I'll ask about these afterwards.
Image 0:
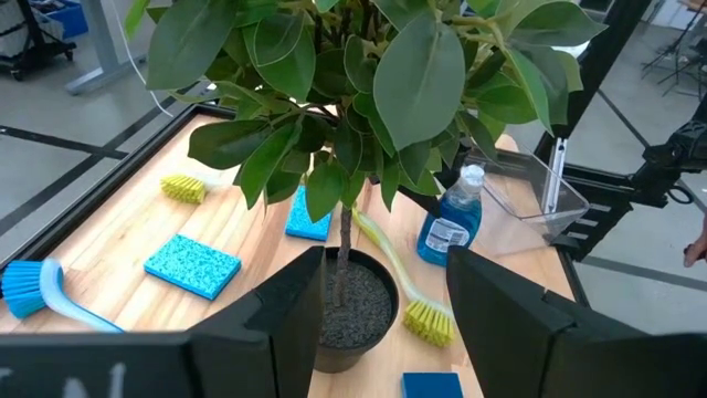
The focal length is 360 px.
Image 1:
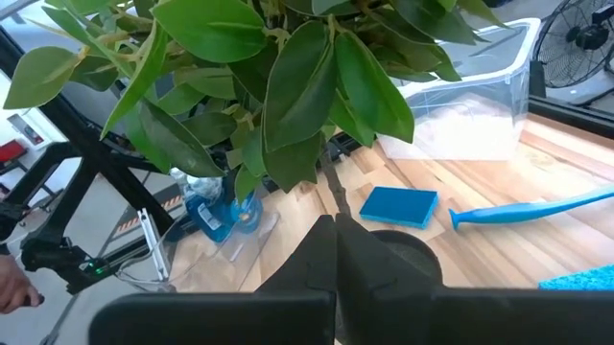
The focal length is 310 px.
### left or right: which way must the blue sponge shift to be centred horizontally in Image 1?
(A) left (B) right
A

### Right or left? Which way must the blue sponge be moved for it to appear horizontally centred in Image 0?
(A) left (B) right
B

